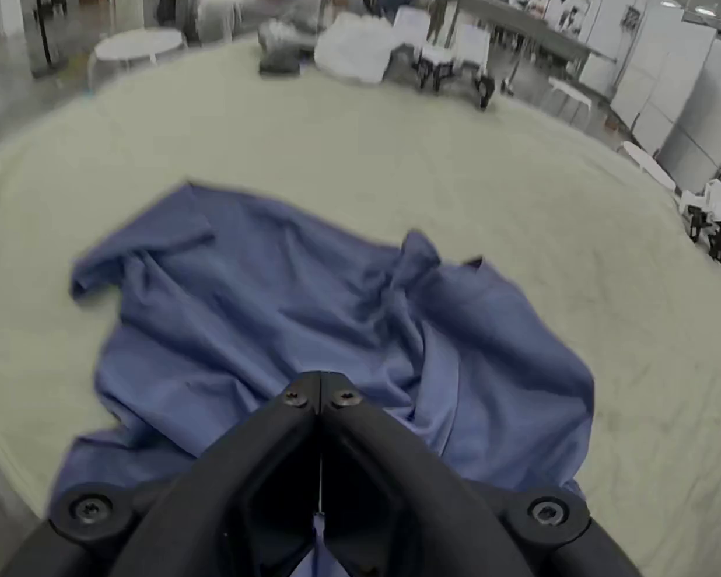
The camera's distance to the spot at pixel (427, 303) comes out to 27 centimeters.
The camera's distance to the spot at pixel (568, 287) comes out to 36 centimeters.
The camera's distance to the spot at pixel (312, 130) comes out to 44 centimeters.
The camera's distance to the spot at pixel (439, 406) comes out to 21 centimeters.
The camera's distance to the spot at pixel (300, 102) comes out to 50 centimeters.
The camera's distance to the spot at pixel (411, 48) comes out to 62 centimeters.
